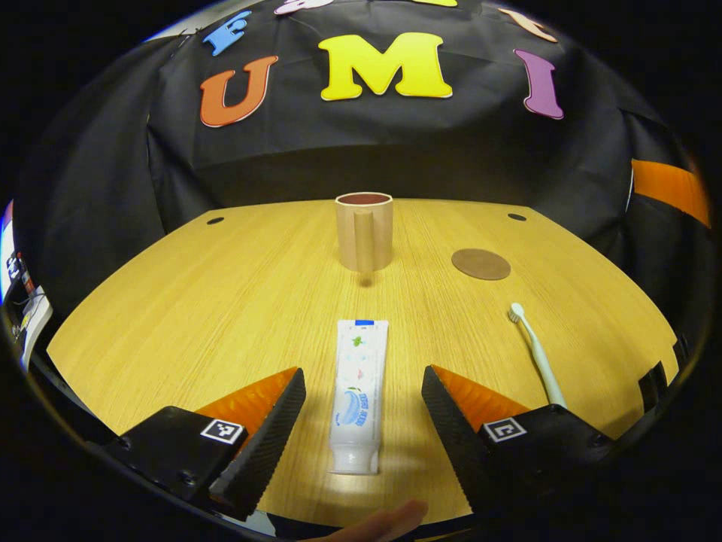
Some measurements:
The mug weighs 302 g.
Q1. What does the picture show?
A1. A gripper's view of a wooden table with a toothpaste tube, a mug, a round coaster and a toothbrush, in front of a black cloth with colorful letters.

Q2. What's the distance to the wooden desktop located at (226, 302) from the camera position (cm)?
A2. 26.7 cm

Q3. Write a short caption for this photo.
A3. A robot gripper's view of bathroom items and a mug on a wooden table.

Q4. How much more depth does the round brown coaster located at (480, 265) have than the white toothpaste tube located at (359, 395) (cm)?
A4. 17.2 cm

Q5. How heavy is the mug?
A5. 302 g

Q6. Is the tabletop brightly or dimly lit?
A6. Brightly

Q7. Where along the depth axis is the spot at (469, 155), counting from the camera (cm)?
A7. 52.3 cm

